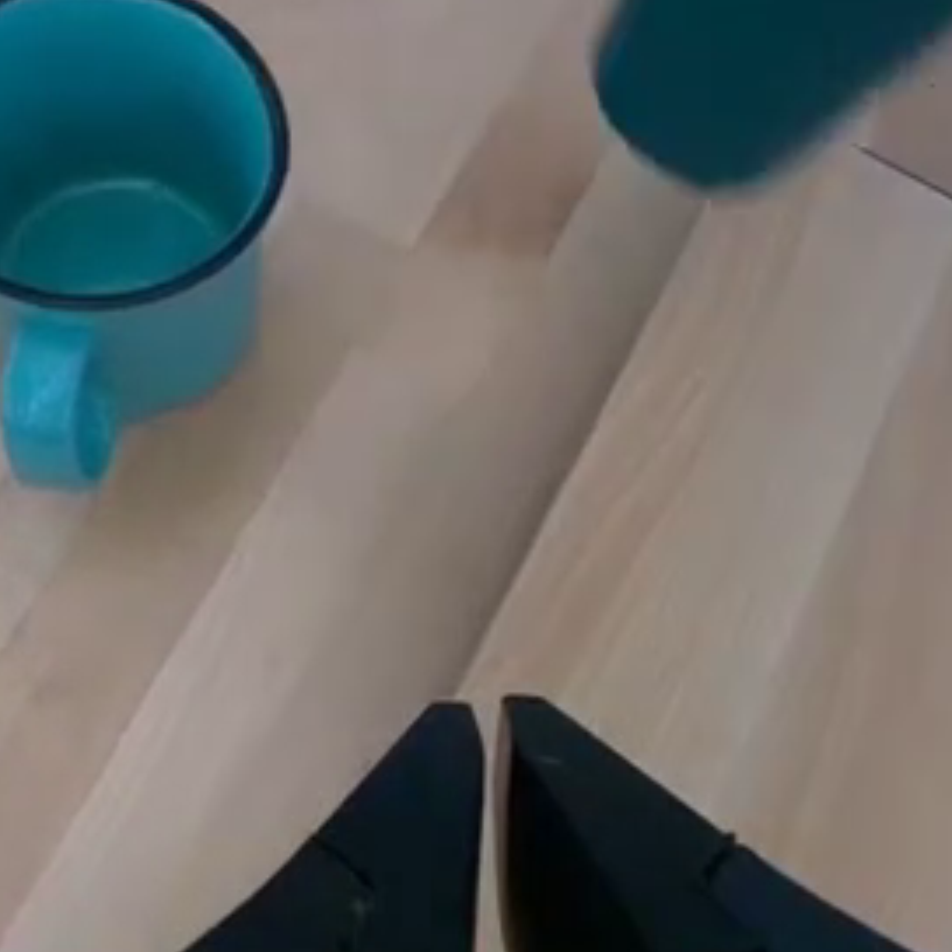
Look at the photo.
**The handle lands on which side, right or left, if the image is flipped top-to-bottom? Return JSON.**
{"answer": "left"}

**If the picture were mirrored top-to-bottom, would the teal mug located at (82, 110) then sit nearer the bottom edge than the handle? Return JSON.**
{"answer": "yes"}

**Pushing the handle from its left side in the image, would it travel toward the edge or the middle of the photo? Return JSON.**
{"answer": "the middle"}

